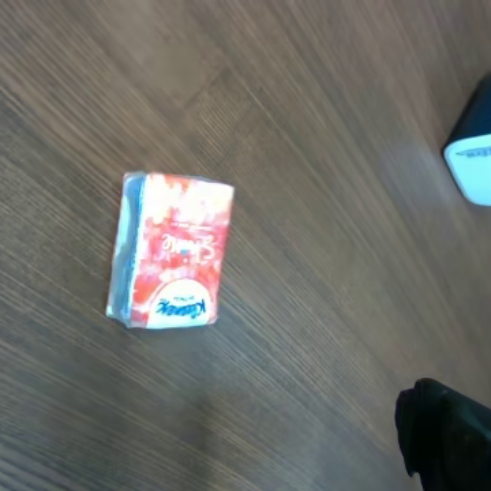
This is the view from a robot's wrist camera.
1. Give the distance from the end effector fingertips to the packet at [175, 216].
126 mm
